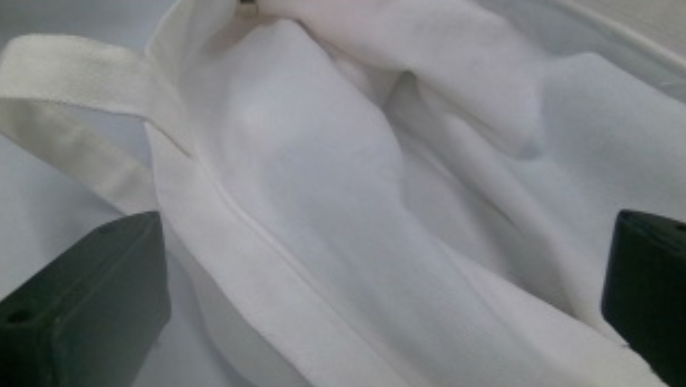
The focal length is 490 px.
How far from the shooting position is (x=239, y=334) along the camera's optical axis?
177 millimetres

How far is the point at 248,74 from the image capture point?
0.712ft

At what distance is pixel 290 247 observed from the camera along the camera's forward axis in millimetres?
156

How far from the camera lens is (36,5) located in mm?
343

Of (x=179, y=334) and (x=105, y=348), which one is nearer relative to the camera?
(x=105, y=348)

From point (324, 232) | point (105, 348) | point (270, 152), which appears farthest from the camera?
point (270, 152)

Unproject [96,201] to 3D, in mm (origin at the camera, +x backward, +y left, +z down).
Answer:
(-229, 117, 4)

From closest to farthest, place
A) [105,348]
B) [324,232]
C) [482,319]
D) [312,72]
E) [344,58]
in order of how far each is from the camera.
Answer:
1. [105,348]
2. [482,319]
3. [324,232]
4. [312,72]
5. [344,58]

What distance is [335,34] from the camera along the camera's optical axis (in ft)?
0.730

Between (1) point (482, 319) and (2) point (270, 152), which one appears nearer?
(1) point (482, 319)

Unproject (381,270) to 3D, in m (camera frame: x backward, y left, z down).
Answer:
(-0.141, -0.011, 0.022)

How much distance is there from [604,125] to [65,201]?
0.239 m

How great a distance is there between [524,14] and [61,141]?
0.690 ft

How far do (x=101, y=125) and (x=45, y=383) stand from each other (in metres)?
0.234

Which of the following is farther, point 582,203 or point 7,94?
point 582,203

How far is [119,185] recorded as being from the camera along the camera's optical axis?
22.9 centimetres

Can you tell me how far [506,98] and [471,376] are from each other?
0.130 metres

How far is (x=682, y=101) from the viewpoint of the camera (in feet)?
0.564

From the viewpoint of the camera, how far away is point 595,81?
0.190 meters

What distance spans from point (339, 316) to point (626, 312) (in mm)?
74

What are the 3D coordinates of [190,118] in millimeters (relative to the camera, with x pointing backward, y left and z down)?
(-190, 60, -29)

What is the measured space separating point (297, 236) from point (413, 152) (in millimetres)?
90

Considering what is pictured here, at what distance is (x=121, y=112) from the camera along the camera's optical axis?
159 mm
